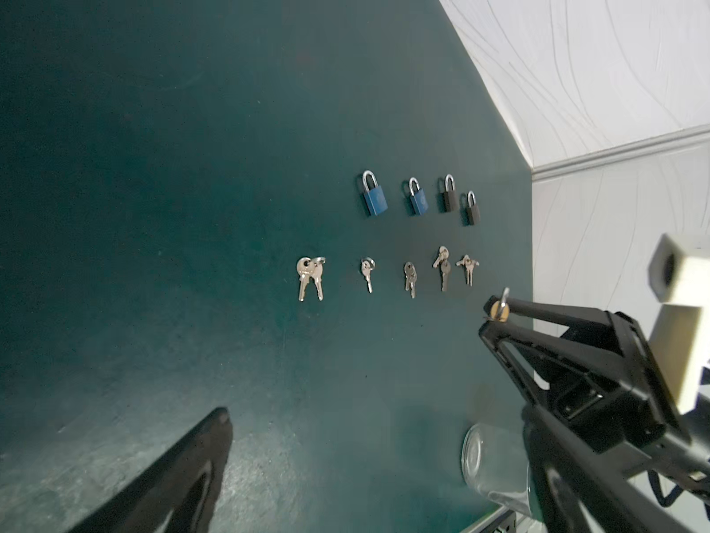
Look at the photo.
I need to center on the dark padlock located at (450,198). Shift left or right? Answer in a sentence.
Relative to the gripper, the dark padlock located at (450,198) is on the right.
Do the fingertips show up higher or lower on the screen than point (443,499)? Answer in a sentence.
In the picture, the fingertips appear higher than point (443,499).
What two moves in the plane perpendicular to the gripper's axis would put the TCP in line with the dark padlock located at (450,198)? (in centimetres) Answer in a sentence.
Move the gripper 11.3 centimetres to the right and 3.8 centimetres down.
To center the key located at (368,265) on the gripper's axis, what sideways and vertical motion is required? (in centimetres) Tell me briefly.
Go 0.4 centimetres to the left and 5.6 centimetres down.
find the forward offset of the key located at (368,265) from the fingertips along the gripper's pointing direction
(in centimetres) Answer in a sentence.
Moving straight along its axis, the tool tip reaches the level of the key located at (368,265) after 20.5 centimetres.
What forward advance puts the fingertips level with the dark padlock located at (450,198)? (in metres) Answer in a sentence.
To be level with the dark padlock located at (450,198), the gripper must still advance 0.358 metres.
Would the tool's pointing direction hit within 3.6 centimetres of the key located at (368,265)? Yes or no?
No
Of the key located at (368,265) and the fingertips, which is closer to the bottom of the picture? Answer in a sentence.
The fingertips are nearer the bottom of the picture than the key located at (368,265).
